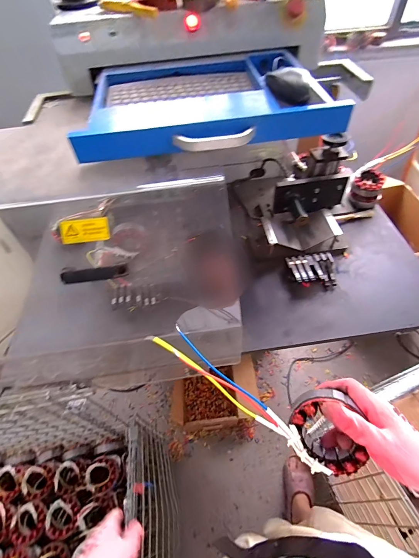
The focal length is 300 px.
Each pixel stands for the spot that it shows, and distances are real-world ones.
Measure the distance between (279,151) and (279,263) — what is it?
38.7 centimetres

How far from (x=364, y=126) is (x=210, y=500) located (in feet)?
5.998

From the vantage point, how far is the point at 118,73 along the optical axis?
653mm

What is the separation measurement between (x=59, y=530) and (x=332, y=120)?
114.8cm

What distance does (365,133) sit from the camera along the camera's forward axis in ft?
5.010

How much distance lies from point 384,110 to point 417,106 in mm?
155

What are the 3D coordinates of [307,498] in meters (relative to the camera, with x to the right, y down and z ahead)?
(0.345, 0.770, 1.047)

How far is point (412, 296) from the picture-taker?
68.5cm

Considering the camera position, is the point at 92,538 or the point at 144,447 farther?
the point at 144,447

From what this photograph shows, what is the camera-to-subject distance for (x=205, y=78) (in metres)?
0.636

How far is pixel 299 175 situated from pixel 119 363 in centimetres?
85.8

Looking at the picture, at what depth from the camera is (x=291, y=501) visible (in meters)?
1.070

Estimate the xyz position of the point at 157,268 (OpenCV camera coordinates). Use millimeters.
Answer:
(-137, -27, 787)

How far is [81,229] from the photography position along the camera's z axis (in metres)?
0.485

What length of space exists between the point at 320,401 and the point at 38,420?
65.8 centimetres

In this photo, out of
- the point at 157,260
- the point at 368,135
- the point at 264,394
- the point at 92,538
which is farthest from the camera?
the point at 368,135

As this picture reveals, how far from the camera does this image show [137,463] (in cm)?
81.7

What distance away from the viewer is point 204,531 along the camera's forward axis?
1076 millimetres

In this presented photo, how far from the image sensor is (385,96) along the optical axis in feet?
4.687

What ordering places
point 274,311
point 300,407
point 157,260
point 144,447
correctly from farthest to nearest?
point 144,447, point 157,260, point 274,311, point 300,407

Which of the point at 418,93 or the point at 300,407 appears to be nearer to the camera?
the point at 300,407

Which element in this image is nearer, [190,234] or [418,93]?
[190,234]

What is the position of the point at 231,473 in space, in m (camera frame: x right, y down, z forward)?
(0.086, 0.769, 1.178)
